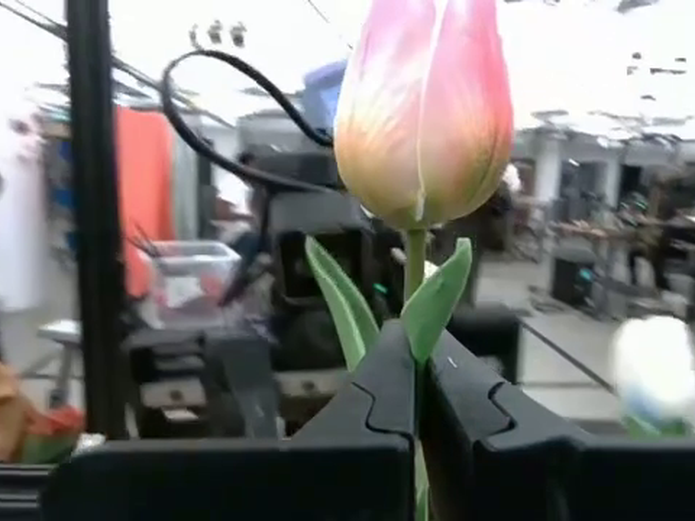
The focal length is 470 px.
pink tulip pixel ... [422, 107]
